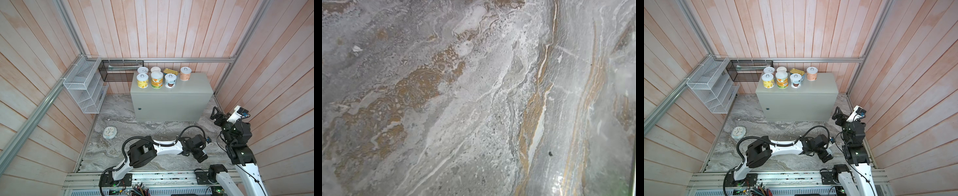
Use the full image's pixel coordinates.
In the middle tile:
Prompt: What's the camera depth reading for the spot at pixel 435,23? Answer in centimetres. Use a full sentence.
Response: Along the camera's viewing axis, the spot at pixel 435,23 is 19.9 centimetres out.

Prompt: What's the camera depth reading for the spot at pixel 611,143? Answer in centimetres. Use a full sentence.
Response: Along the camera's viewing axis, the spot at pixel 611,143 is 15.8 centimetres out.

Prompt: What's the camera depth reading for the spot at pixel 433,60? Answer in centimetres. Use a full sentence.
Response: Along the camera's viewing axis, the spot at pixel 433,60 is 18.4 centimetres out.

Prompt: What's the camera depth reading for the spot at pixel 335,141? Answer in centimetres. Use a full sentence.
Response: Along the camera's viewing axis, the spot at pixel 335,141 is 15.7 centimetres out.

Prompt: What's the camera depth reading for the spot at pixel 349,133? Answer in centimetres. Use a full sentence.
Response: Along the camera's viewing axis, the spot at pixel 349,133 is 15.9 centimetres out.

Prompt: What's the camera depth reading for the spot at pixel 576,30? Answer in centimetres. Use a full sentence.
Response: Along the camera's viewing axis, the spot at pixel 576,30 is 20.4 centimetres out.

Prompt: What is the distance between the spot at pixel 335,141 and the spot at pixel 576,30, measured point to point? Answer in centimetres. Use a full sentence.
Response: The segment joining the spot at pixel 335,141 and the spot at pixel 576,30 has a length of 22.2 centimetres.

